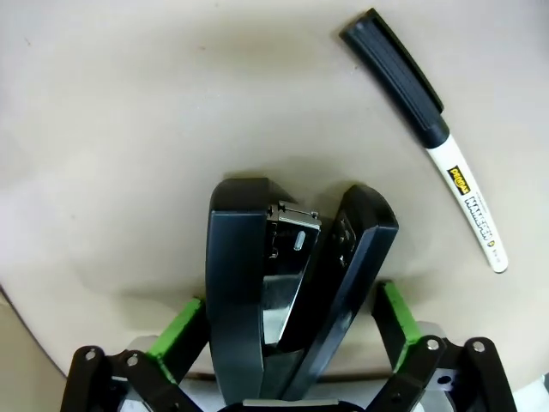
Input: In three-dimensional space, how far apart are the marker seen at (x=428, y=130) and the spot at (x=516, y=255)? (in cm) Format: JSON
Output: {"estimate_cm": 10.4}
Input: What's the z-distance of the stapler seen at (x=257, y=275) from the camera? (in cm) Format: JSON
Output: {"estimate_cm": 9.4}
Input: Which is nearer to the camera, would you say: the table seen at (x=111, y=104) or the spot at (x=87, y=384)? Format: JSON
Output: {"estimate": "spot at (x=87, y=384)"}
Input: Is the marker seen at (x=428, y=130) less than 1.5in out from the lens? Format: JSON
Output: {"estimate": false}
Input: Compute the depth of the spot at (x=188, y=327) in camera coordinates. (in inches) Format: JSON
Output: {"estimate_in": 4.3}
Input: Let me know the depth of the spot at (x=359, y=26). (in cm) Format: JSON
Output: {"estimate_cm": 7.8}
